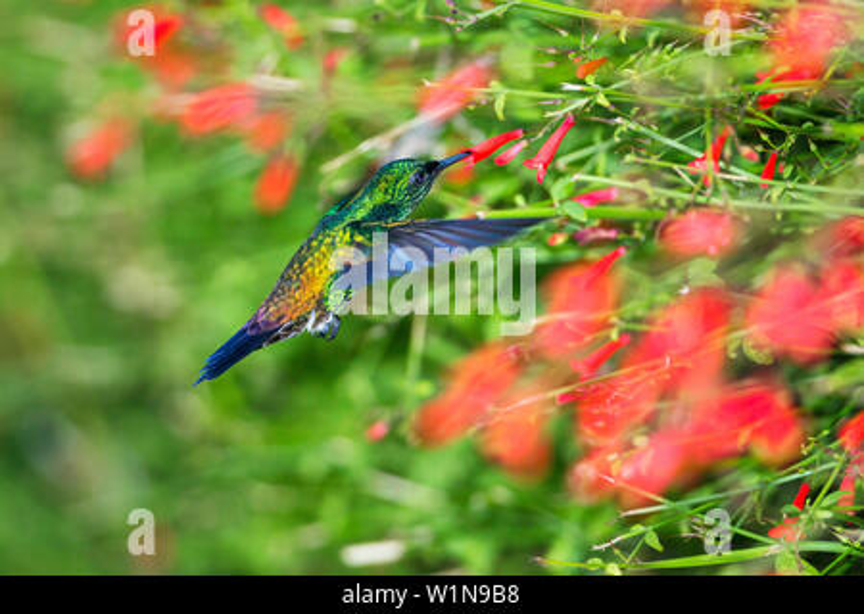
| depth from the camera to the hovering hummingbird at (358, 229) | 35.7 cm. |
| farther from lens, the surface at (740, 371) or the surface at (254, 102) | The surface at (254, 102). |
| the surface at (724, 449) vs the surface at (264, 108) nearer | The surface at (724, 449). |
